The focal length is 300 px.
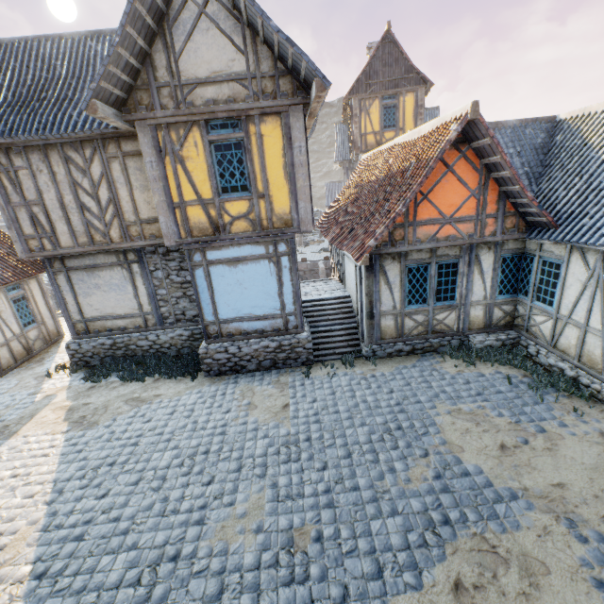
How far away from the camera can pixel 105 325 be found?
10.4m

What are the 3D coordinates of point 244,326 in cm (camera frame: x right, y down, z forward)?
(-171, 72, 905)

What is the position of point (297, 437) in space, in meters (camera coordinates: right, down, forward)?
(-0.09, 2.96, 6.61)

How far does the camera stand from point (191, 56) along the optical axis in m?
6.84

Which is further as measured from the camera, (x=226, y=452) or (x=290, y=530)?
(x=226, y=452)

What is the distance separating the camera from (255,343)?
29.5 ft

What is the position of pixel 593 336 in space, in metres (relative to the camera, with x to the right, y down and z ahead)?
(6.61, 0.78, 6.85)

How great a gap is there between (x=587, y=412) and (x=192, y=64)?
38.1 ft

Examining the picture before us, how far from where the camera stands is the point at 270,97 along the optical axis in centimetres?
720

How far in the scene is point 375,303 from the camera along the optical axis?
8.80 meters

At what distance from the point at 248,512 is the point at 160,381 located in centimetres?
550

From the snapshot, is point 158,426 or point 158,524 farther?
point 158,426

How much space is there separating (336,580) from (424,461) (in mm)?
2564

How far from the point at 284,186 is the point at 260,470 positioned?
21.8 ft

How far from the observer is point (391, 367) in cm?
877

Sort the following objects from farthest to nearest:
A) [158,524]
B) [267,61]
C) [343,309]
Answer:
[343,309] > [267,61] > [158,524]

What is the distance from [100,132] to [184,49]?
9.73 ft

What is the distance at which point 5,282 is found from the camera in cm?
1094

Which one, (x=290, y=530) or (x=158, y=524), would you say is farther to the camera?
(x=158, y=524)

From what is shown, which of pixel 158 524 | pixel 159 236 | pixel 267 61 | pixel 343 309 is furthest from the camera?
pixel 343 309

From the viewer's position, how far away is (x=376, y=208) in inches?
345

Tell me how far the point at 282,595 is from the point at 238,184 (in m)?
8.05

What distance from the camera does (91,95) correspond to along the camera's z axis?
6.01 meters
